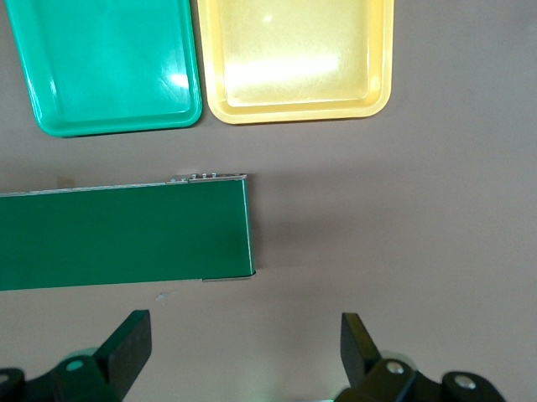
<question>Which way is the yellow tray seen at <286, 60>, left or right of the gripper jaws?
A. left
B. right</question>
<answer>B</answer>
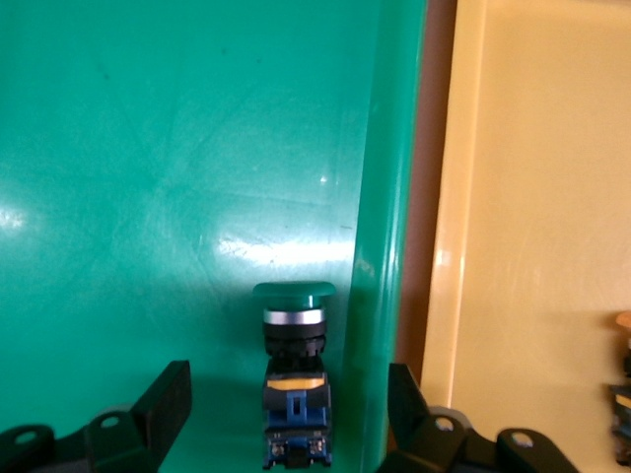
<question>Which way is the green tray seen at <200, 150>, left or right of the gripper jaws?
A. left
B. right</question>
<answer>A</answer>
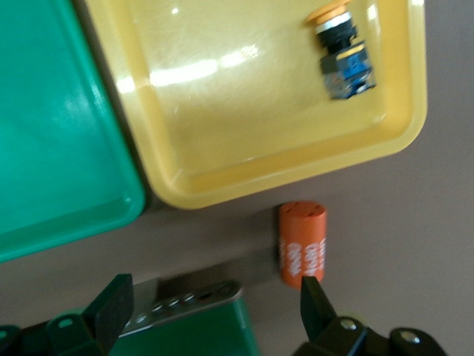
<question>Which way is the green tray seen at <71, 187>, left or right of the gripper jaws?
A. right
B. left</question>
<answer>B</answer>
